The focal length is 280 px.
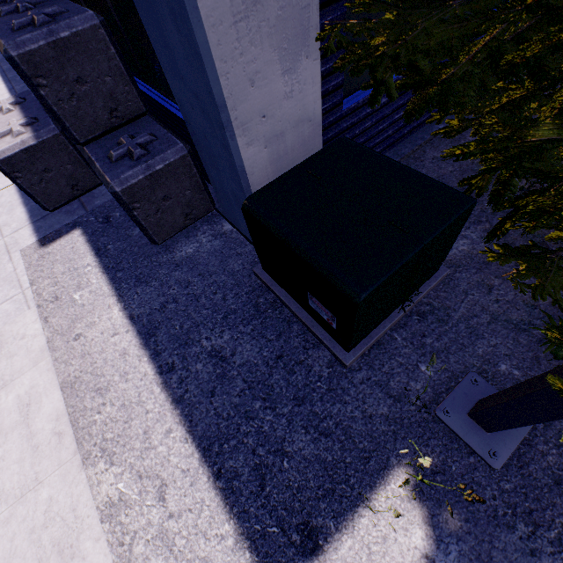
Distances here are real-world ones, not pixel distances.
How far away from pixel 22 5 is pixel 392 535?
20.8 feet

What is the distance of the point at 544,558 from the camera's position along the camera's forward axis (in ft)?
6.15

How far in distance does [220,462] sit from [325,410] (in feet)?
3.25

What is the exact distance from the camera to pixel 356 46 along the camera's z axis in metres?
1.91

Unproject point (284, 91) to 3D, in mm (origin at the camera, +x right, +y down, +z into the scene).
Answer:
(24, -1498, 2225)

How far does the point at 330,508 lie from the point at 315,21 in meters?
3.60

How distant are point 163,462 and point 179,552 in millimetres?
626

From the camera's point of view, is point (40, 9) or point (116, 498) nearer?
point (116, 498)

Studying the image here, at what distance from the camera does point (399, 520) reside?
2033 mm

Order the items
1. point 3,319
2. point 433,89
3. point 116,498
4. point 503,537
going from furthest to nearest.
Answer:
point 3,319 > point 116,498 > point 503,537 > point 433,89

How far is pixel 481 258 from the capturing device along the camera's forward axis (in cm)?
307

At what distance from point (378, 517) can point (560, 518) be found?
48.9 inches

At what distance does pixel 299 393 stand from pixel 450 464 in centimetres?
127

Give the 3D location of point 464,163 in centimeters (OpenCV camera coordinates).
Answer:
(253, -164, 390)

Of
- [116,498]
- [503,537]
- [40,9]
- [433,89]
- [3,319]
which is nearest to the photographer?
[433,89]

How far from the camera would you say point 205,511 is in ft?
7.30

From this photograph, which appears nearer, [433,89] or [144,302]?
[433,89]

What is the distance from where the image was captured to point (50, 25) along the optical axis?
268cm

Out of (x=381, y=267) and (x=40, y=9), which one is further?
(x=40, y=9)

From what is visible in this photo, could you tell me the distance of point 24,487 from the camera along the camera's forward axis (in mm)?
2594

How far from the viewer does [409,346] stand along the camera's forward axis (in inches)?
105

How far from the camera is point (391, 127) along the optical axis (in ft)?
12.5

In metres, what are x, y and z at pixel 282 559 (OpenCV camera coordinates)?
(0.01, 1.99, 2.02)
